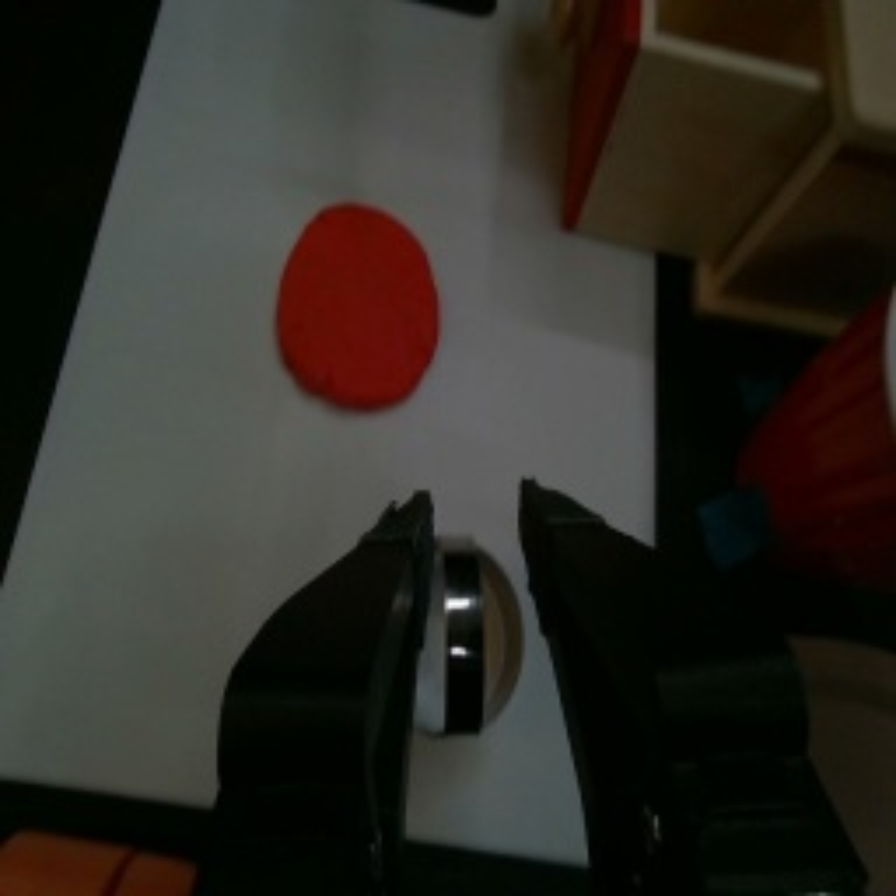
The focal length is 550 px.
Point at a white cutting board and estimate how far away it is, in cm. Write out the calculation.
Position in the image: (176, 530)
Opposite edges: (64, 360), (652, 447)
Size in pixels = √((652 - 64)² + (447 - 360)²) = 594 px
Real size ≈ 25.6 cm
Distance from the camera = focal length · real size / size in pixels = 550 · 25.6 / 594 = 23.7 cm
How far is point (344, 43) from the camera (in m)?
0.277
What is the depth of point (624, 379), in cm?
25.0
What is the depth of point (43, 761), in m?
0.196
